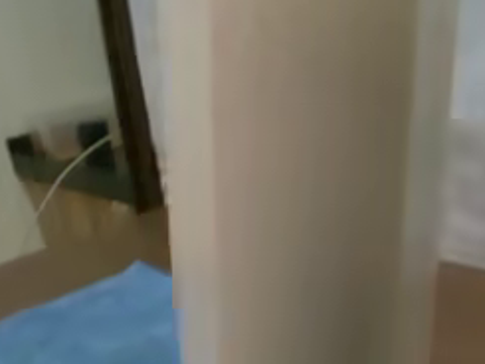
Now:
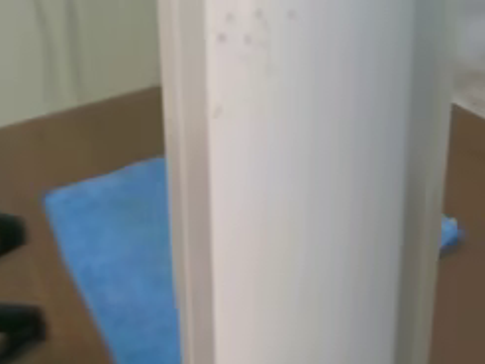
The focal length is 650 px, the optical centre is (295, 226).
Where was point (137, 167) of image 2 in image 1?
out of view
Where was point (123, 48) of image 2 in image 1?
out of view
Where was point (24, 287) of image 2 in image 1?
out of view
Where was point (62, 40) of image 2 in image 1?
out of view
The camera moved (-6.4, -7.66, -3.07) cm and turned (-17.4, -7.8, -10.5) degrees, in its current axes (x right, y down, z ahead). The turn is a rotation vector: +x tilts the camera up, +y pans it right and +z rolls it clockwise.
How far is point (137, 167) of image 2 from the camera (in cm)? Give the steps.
Match in image 1: out of view, so can't triangulate
Depth: about 70.2 cm
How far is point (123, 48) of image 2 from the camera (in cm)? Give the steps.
Match in image 1: out of view, so can't triangulate
Depth: about 163.3 cm
